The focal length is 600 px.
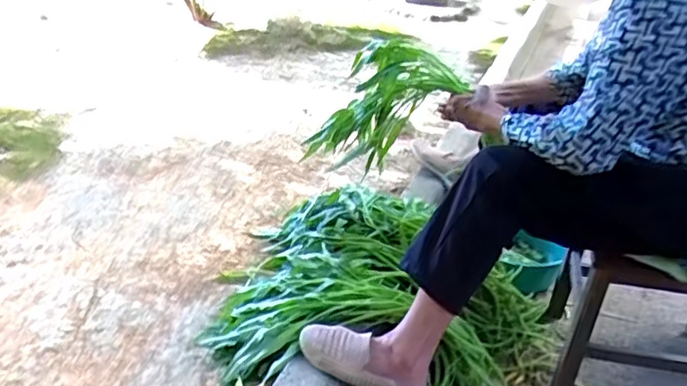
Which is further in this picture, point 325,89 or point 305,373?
point 325,89

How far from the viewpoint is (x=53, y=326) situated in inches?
46.53

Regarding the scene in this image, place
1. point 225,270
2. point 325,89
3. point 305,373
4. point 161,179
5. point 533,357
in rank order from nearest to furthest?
point 305,373 < point 533,357 < point 225,270 < point 161,179 < point 325,89

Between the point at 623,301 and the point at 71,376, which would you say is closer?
the point at 71,376

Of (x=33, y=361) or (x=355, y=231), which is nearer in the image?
(x=33, y=361)

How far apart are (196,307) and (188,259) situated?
20.1 centimetres

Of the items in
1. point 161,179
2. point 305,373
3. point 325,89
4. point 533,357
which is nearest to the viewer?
point 305,373

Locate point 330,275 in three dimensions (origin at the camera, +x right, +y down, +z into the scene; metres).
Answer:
(-0.026, 0.161, 1.169)

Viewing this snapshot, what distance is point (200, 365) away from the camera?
1.099 m

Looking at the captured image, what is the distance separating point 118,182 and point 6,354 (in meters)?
0.700

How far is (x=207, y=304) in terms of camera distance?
124.6cm

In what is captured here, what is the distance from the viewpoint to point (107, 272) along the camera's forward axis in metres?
1.355

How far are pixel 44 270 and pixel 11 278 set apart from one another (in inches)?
2.67

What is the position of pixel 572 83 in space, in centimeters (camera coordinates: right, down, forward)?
(47.6, -22.7, 124.3)

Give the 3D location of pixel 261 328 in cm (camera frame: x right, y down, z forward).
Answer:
(-14.7, 24.5, 108.1)

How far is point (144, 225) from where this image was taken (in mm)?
1548

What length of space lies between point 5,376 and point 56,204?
64.1cm

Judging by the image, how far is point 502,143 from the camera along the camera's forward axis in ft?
3.249

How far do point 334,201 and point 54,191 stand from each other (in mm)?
844

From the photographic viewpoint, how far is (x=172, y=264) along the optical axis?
1392mm

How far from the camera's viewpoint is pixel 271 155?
1.999 m

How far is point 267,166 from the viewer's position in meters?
1.924

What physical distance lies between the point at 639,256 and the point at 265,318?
647 mm
